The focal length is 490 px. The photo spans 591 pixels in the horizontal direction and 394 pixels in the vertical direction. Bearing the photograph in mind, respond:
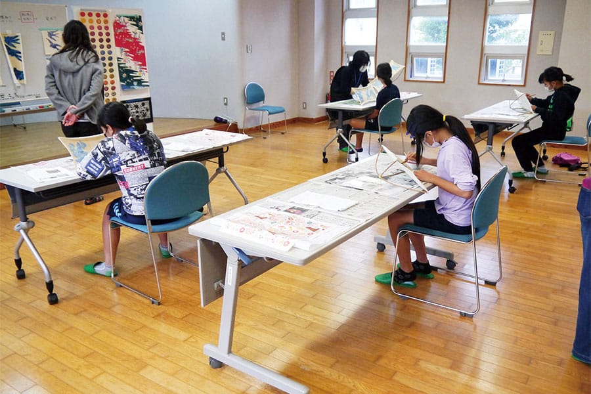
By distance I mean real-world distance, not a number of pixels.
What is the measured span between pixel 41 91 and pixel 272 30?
3.83 m

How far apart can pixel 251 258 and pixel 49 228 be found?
2592 millimetres

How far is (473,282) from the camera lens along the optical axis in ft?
10.2

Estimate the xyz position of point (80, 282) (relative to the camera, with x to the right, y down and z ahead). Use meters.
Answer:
(-1.36, 0.54, 3.12)

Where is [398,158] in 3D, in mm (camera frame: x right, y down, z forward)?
(597, -222, 2850)

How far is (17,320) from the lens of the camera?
8.88 feet

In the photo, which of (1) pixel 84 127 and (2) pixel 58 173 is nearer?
(2) pixel 58 173

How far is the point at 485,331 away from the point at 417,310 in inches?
14.7

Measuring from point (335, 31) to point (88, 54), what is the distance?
5.54 m

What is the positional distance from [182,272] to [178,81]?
212 inches

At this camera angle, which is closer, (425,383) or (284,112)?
(425,383)

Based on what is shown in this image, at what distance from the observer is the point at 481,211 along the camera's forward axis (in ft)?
8.30

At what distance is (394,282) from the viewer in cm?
304

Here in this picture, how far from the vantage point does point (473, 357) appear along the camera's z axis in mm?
2346

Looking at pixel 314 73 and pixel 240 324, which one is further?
pixel 314 73

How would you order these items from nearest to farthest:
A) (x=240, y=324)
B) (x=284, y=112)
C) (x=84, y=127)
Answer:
1. (x=240, y=324)
2. (x=84, y=127)
3. (x=284, y=112)

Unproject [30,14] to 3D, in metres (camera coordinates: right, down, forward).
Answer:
(-2.79, -1.92, 5.20)

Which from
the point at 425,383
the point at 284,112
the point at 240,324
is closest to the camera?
the point at 425,383

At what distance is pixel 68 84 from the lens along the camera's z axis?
403 centimetres

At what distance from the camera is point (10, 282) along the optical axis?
10.3 ft

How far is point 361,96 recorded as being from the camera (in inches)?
237

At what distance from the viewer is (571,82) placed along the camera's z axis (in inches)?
254

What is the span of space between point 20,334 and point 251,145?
483 cm
